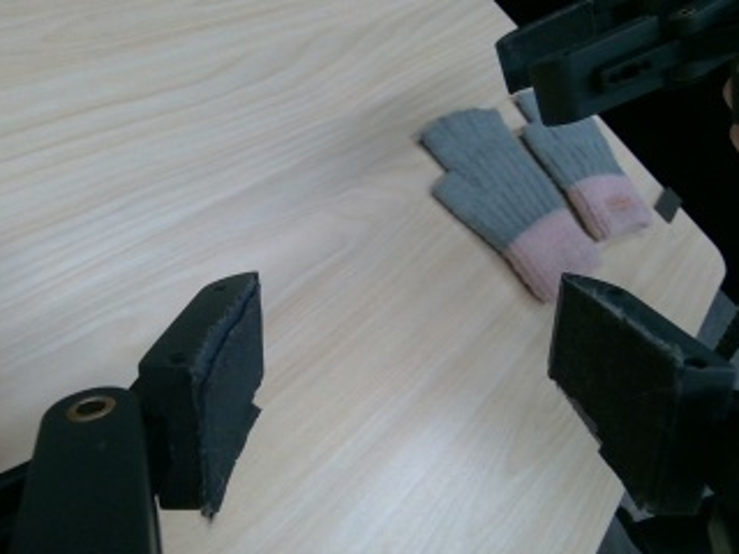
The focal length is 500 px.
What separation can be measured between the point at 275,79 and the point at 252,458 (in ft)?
0.785

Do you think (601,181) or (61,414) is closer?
(61,414)

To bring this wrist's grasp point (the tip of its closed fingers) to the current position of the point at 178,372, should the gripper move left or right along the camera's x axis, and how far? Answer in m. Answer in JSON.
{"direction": "left", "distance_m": 0.033}

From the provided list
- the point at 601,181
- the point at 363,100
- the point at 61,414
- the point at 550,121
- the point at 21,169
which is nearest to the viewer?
the point at 61,414

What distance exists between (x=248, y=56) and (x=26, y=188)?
164mm

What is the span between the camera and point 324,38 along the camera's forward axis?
1.218 ft

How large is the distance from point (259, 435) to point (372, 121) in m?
0.228

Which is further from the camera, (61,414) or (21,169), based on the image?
(21,169)

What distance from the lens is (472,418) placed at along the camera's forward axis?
0.945ft

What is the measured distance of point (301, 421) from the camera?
246 mm

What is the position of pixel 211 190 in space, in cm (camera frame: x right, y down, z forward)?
(-8.8, -4.8, 27.8)

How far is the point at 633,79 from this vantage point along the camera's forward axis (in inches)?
6.54

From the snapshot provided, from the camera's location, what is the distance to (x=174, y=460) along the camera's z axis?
0.068 meters

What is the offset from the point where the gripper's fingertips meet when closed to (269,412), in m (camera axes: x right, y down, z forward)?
(-0.057, 0.058, 0.128)

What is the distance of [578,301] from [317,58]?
0.320m

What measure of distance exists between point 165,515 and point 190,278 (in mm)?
109

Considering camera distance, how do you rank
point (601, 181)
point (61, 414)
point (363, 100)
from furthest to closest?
point (601, 181)
point (363, 100)
point (61, 414)

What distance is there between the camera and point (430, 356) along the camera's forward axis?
294 mm

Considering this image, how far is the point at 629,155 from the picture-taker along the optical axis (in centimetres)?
49.1

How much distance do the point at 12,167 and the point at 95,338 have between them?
0.312 ft

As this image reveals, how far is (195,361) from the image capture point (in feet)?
0.216

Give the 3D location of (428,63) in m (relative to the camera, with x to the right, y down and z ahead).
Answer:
(0.049, -0.176, 0.414)

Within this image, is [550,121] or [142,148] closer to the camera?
[550,121]

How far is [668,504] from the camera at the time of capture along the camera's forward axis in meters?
0.075

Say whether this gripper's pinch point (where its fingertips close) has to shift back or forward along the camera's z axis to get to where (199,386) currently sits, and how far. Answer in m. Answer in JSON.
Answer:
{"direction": "back", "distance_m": 0.047}

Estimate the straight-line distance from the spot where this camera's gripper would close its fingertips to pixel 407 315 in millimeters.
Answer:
187

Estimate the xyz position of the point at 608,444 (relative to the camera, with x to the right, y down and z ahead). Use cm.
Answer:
(4.1, 2.9, 8.5)
